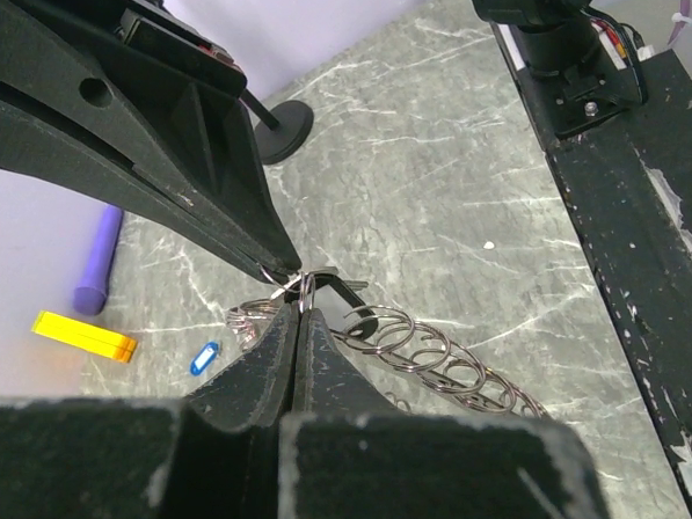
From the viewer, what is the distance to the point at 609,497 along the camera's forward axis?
13.36 inches

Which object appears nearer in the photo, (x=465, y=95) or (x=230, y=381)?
(x=230, y=381)

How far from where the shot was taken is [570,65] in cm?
49.5

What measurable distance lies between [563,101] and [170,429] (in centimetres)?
53.6

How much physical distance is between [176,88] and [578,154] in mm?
400

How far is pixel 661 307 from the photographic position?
0.374m

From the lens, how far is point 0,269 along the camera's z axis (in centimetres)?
69.8

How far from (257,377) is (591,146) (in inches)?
18.12

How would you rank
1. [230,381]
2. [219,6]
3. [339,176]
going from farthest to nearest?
[219,6], [339,176], [230,381]

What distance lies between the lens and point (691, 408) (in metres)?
0.338

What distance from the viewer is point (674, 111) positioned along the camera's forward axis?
43.4 centimetres

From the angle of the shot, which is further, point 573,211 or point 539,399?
point 573,211

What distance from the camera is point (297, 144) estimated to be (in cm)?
70.8

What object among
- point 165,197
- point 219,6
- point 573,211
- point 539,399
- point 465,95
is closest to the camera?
point 165,197

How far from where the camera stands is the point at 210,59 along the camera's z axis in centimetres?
18.7

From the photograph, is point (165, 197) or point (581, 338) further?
point (581, 338)

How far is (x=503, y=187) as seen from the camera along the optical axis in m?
0.497

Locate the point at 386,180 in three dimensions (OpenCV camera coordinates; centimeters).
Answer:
(4.7, -9.3, 58.8)

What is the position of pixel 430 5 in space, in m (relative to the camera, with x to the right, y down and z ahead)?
(0.117, -0.354, 0.698)

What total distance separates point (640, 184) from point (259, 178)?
0.366 meters

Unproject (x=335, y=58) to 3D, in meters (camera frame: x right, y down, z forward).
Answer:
(-0.017, -0.309, 0.768)

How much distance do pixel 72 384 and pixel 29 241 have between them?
0.754 ft

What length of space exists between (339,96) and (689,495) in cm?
59.3
